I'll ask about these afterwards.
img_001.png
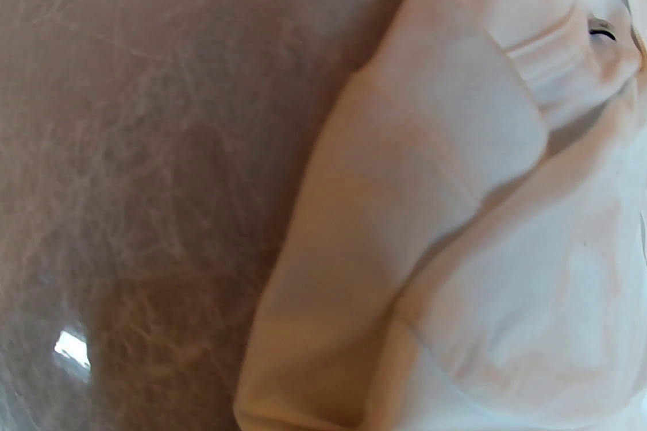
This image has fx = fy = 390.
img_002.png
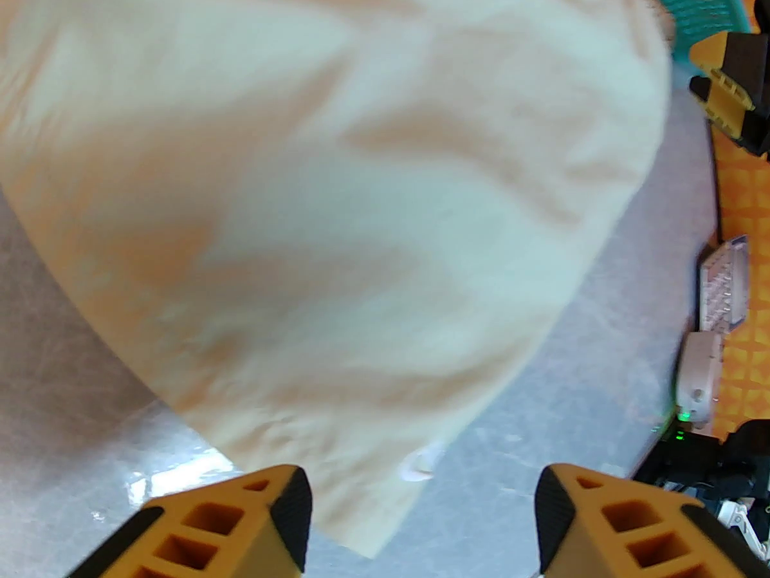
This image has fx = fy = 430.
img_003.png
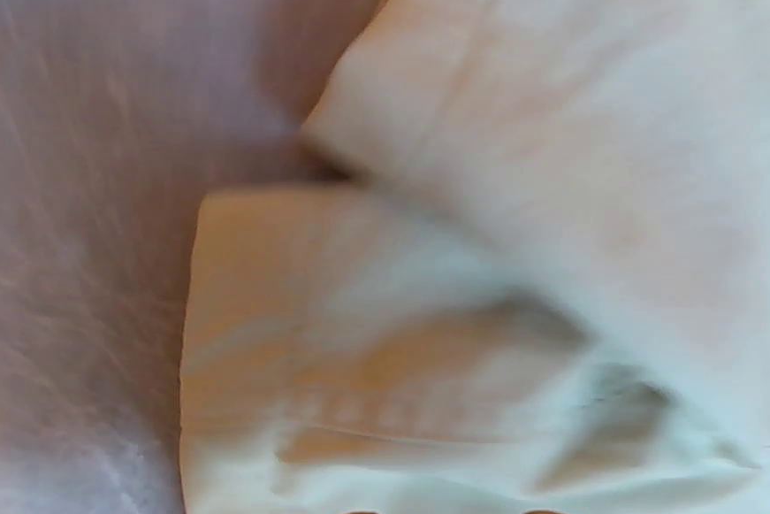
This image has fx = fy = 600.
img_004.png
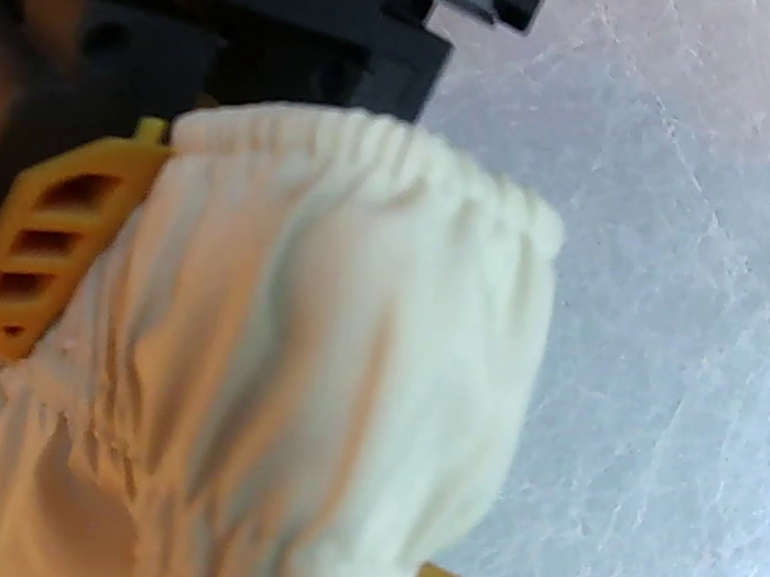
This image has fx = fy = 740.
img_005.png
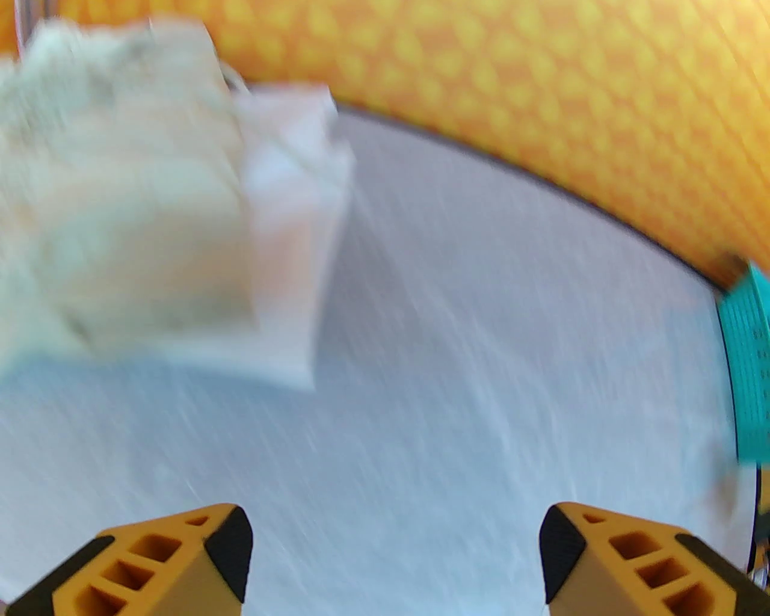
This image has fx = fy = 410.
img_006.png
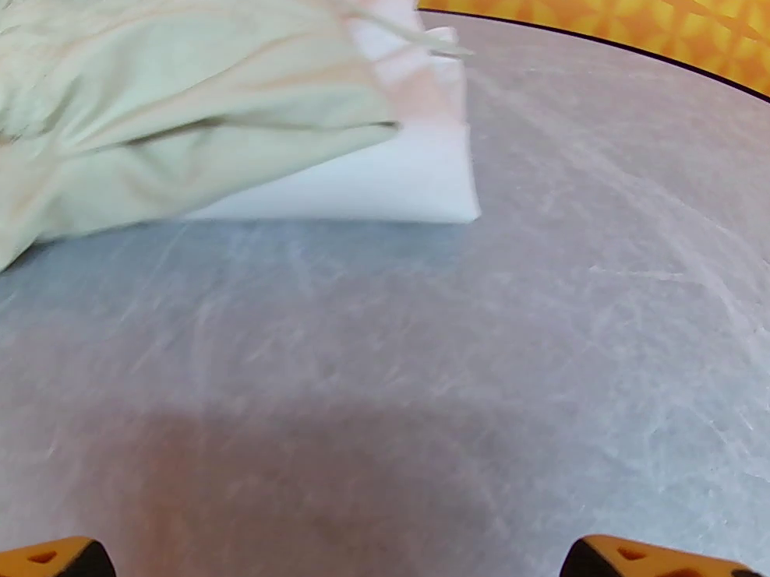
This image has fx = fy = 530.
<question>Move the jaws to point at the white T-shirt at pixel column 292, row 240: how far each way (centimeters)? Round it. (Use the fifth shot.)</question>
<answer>Left: 5 centimeters; up: 1 centimeter.</answer>
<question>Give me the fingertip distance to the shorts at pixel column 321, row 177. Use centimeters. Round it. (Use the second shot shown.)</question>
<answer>About 9 centimeters.</answer>
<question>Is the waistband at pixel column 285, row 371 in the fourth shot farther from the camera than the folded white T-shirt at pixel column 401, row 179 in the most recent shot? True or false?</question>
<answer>False.</answer>
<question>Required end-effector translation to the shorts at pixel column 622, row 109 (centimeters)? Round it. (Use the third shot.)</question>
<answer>Right: 6 centimeters; up: 4 centimeters; forward: 8 centimeters.</answer>
